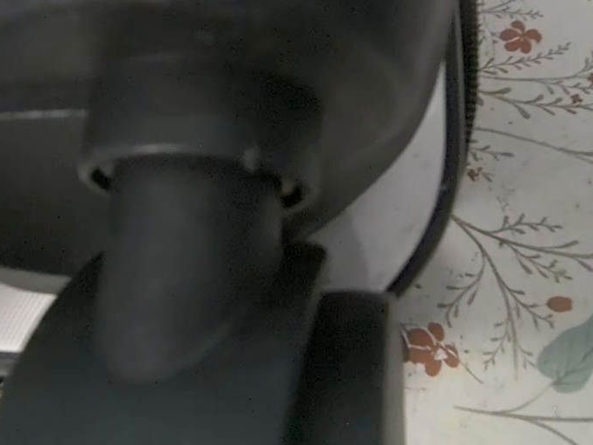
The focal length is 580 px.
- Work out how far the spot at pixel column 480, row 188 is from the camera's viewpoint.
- approx. 0.243 meters
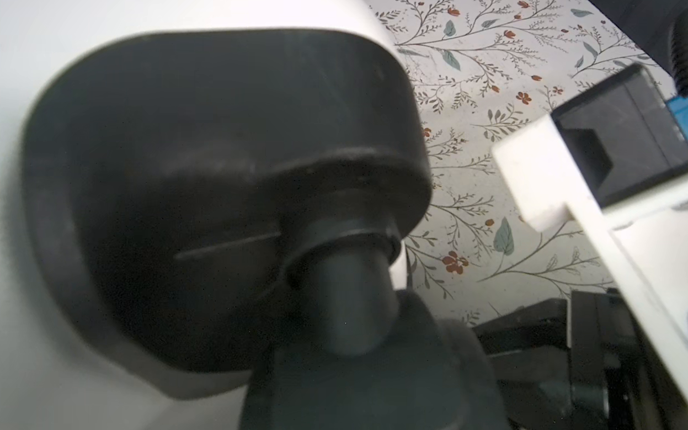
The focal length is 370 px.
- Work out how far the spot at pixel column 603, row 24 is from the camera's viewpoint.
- approx. 0.455 meters
